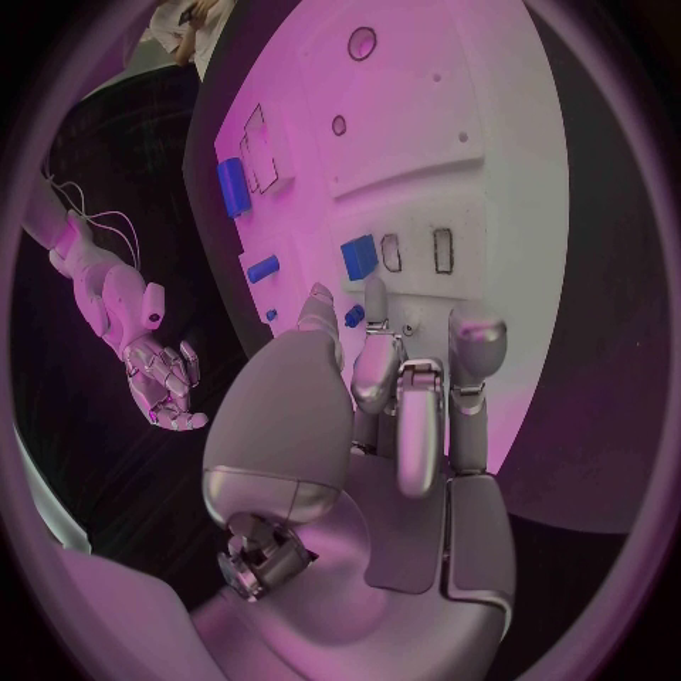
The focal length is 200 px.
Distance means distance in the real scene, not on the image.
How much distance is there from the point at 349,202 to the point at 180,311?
2.436 feet

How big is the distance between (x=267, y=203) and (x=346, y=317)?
0.471 ft

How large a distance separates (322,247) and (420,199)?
10.0 centimetres

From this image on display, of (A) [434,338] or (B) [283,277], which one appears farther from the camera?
(B) [283,277]

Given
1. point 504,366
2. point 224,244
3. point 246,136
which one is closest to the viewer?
point 504,366

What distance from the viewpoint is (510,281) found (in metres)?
0.092

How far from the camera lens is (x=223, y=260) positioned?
367 millimetres

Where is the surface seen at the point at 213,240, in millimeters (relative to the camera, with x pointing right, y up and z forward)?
(-291, 182, 358)

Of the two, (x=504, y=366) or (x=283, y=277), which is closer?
(x=504, y=366)

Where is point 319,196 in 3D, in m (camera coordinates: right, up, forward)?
(-0.020, 0.101, 0.151)

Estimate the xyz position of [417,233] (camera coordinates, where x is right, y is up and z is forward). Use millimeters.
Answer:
(48, 55, 112)

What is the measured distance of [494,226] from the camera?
8.5cm

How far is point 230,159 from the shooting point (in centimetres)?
17.1

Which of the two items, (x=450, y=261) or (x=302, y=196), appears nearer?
(x=450, y=261)

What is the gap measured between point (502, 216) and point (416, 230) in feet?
0.180

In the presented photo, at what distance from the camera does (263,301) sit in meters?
0.283

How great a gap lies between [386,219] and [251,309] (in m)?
0.339

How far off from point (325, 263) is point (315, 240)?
0.067ft

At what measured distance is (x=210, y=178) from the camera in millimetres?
257

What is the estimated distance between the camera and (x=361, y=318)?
7.22 inches

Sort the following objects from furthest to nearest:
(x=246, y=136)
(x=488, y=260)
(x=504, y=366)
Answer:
(x=246, y=136)
(x=504, y=366)
(x=488, y=260)

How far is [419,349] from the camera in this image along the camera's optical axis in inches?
6.39

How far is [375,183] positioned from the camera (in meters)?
0.119
